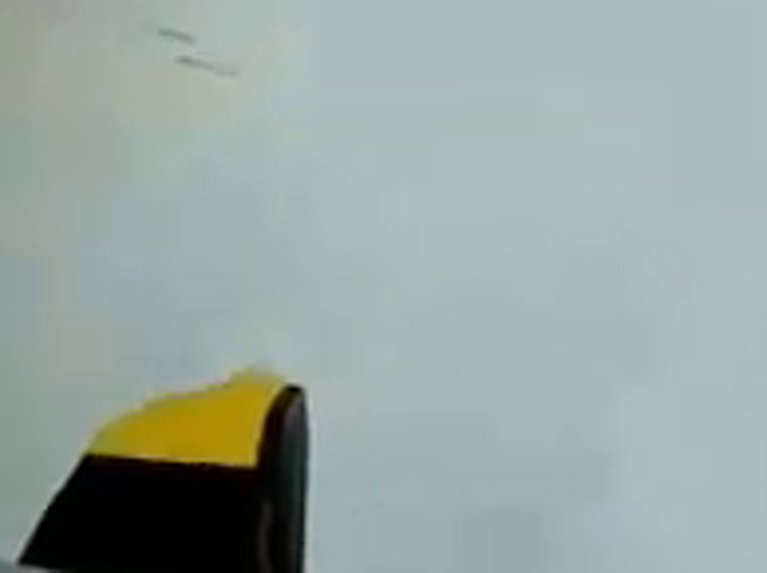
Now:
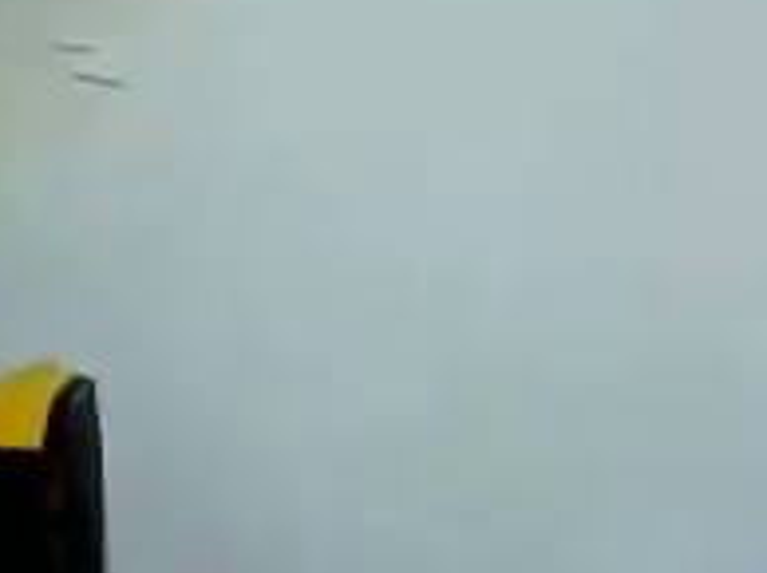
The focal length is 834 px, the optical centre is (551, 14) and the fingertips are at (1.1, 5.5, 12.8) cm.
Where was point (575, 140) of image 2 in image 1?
[595, 153]
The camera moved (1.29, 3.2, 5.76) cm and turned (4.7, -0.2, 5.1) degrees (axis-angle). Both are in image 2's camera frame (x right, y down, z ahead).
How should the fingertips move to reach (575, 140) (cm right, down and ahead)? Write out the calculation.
Same point in image 1: (595, 153)
Lens distortion: small
Corrected for the turn = (595, 153) rotated by (-4.7, 0.2, -5.1) degrees = (614, 220)
Parallax in y = 220 − 140 = 80 px
Pixels from centre = 220 − 14 = 206 px
Depth = (focal length × move down − pixels from centre × move ahead) / parallax = (834 × 3.2 − 206 × 5.76) / 80 = (2668.8 − 1186.56) / 80 = 1482.24 / 80 = 18.5 cm
Right of the camera = (x − centre x) × depth / focal length = (575 − 551) × 18.5 / 834 = 0.5 cm
Down from the camera = (y − centre y) × depth / focal length = (140 − 14) × 18.5 / 834 = 2.8 cm
Offset = (right, down, depth) − fingertips = (0.5, 2.8, 18.5) − (1.1, 5.5, 12.8) = (-0.6, -2.7, 5.7) cm
Between the fingers? no
